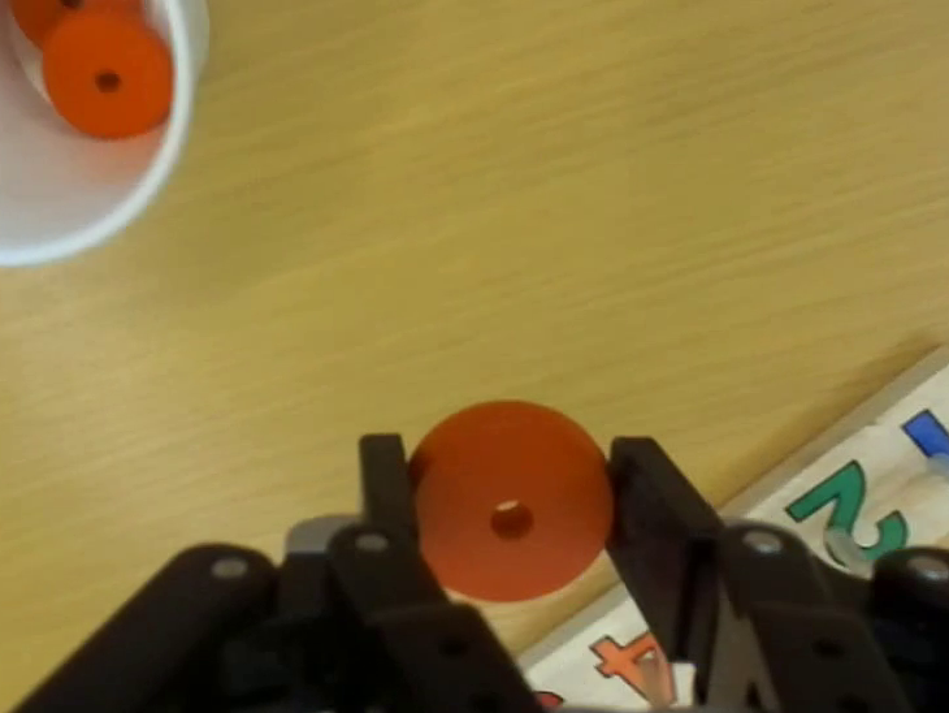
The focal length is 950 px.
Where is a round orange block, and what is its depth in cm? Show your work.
Position in the image: (505, 463)
Opposite edges: (499, 401), (528, 599)
Apparent size = √((528 - 499)² + (599 - 401)²) = 200 px
Real size ≈ 3.4 cm
Depth = focal length × real size / apparent size = 950 × 3.4 / 200 = 16.1 cm
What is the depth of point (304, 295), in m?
0.321
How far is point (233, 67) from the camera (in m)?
0.292
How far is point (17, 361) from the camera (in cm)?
33.8
